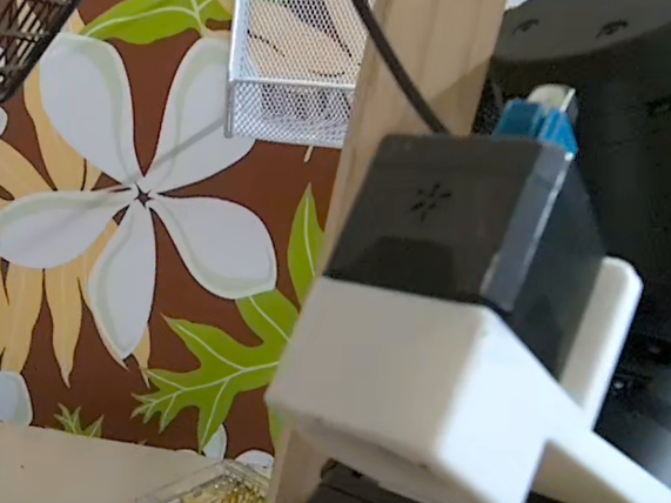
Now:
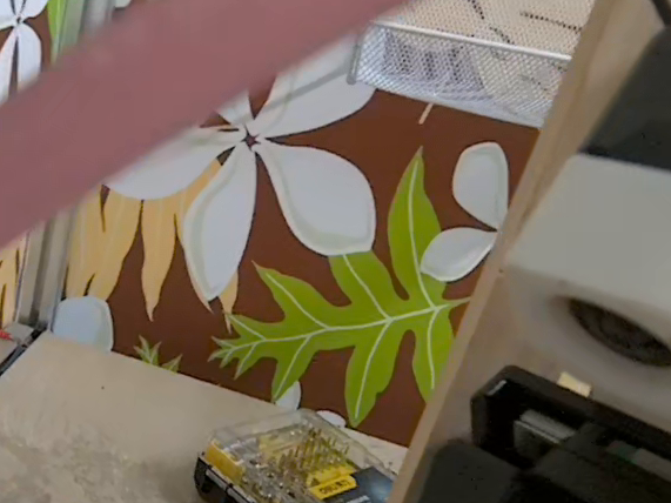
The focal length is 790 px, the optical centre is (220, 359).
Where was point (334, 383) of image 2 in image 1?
[257, 422]
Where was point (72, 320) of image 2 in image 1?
out of view
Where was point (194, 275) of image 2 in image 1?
[105, 336]
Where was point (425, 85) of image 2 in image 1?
[302, 128]
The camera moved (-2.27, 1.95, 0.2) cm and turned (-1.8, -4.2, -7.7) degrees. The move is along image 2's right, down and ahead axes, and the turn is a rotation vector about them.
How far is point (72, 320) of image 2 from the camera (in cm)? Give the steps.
Same point in image 1: out of view, so can't triangulate
Estimated depth ≈ 76.1 cm
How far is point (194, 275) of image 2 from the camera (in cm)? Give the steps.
Same point in image 1: (105, 336)
Lens distortion: small
Without the rotation = (105, 336) rotated by (1.8, 4.2, 7.7) degrees = (169, 300)
Parallax in x = 169 - 194 = -25 px
Pixels from centre = 169 - 220 = -51 px
Depth = (focal length · move right - pixels from centre · move ahead) / parallax = (790 · (-2.27) - (-51) · 0.2) / (-25) = (-1793.3 - (-10.2)) / (-25) = -1783.1 / (-25) = 71.3 cm
